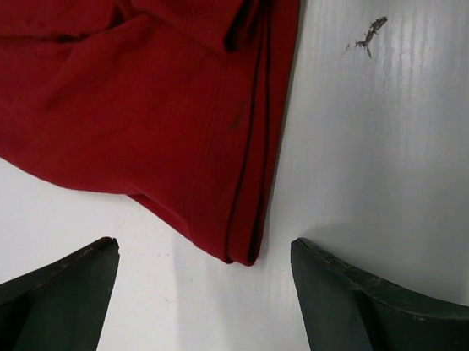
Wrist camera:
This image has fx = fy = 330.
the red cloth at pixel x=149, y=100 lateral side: Left
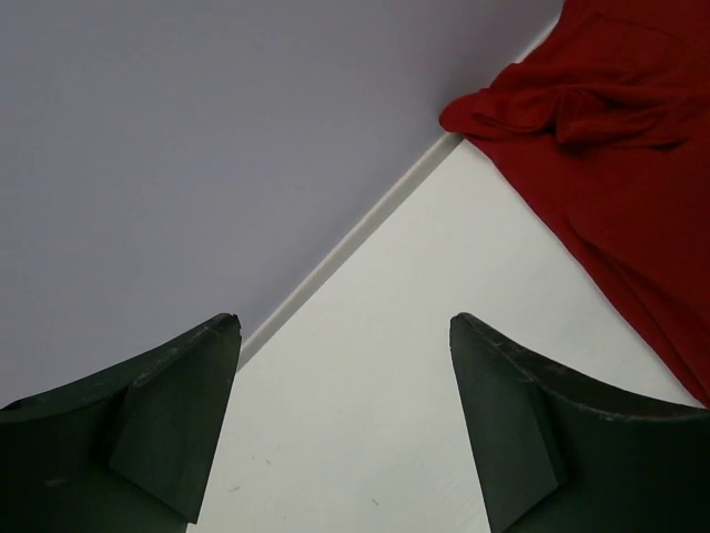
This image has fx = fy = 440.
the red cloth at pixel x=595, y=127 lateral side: Right
